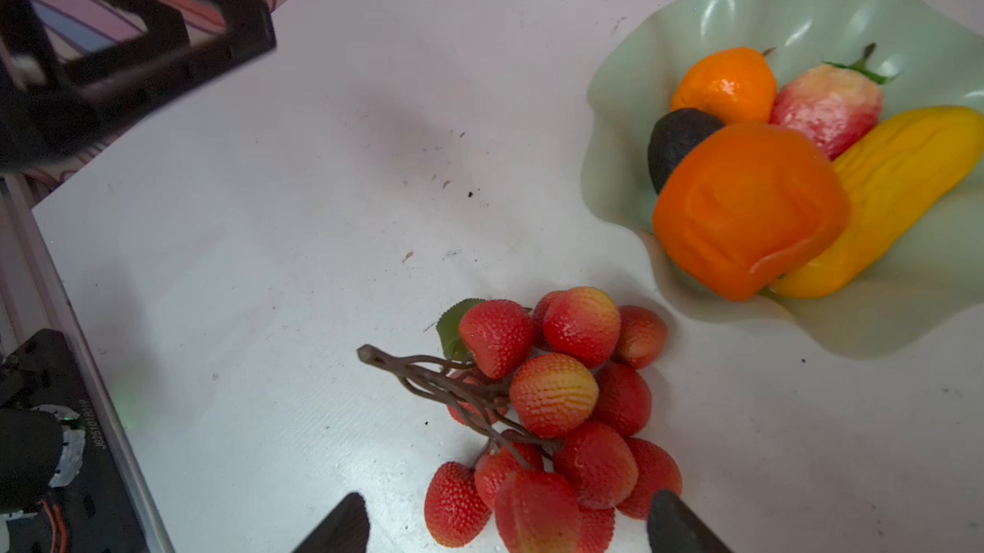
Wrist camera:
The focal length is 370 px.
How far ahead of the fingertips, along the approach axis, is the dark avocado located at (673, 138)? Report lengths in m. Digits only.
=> 0.182
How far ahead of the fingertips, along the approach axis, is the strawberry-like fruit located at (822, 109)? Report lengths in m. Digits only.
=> 0.180
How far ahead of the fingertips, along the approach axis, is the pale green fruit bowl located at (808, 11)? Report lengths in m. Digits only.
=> 0.227
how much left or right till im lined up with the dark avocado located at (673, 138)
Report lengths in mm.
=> 106 right
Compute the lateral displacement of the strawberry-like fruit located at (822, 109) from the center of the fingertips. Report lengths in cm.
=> 19.1 right
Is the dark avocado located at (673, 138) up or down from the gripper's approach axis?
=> up
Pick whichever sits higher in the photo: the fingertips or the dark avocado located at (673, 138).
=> the dark avocado located at (673, 138)
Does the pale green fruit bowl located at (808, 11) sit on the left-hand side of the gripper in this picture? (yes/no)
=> no
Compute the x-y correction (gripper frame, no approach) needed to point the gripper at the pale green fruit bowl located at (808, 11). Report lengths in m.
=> 0.198 right and 0.135 up
